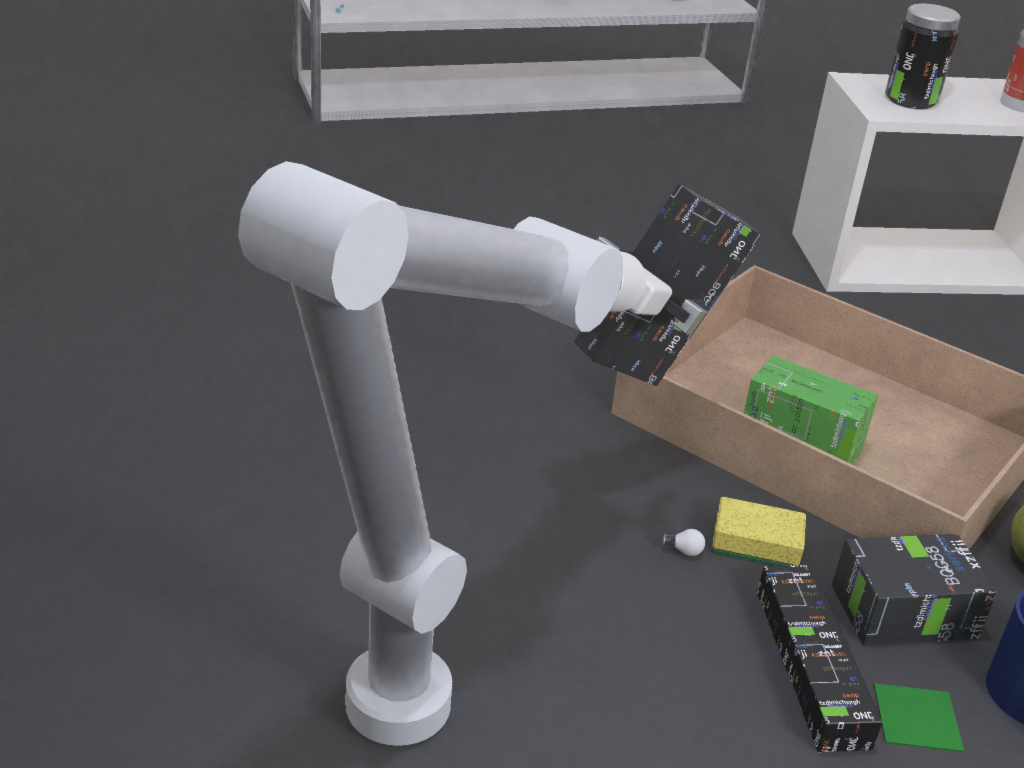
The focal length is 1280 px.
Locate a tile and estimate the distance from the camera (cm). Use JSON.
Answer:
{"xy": [918, 718], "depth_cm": 110.2}

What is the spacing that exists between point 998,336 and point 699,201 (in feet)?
2.297

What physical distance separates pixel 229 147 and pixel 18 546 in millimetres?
916

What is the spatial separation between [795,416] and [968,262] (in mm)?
580

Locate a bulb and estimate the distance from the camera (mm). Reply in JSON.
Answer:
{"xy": [686, 542], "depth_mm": 1243}

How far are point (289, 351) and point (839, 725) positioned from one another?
766mm

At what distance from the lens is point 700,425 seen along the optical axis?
1374 mm

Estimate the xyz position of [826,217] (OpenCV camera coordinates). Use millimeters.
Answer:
(423, -224, 1726)

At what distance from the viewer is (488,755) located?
1.037 m

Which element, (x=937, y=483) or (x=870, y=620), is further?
(x=937, y=483)

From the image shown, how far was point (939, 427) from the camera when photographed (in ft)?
4.825

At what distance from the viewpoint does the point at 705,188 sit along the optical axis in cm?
196.4

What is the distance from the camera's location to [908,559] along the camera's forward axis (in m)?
1.186

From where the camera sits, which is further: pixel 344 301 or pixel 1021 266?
pixel 1021 266

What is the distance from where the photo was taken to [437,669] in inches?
41.83

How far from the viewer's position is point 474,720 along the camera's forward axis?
1.066m

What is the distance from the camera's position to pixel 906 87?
1.618 m

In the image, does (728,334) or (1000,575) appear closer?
(1000,575)

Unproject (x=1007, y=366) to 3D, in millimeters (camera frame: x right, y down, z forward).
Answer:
(618, -22, 1599)
